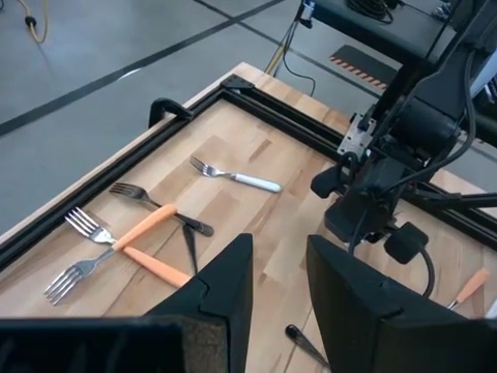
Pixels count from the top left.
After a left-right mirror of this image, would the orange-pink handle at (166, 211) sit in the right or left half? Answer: right
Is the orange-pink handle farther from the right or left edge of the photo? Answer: right
